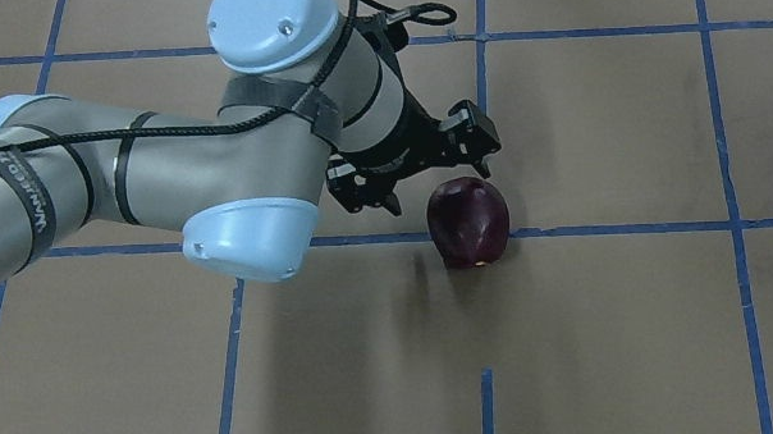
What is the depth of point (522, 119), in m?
0.94
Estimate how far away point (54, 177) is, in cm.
51.4
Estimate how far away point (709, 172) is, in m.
0.90
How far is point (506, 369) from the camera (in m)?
0.83
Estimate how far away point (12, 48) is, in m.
1.01
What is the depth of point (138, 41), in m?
1.00
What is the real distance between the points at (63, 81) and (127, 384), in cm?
37.1
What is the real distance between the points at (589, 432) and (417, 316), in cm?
19.3
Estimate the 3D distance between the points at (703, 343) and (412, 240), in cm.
29.4
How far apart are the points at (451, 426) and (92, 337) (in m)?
0.36
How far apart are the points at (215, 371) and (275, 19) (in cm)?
40.9
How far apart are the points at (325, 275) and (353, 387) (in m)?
0.12
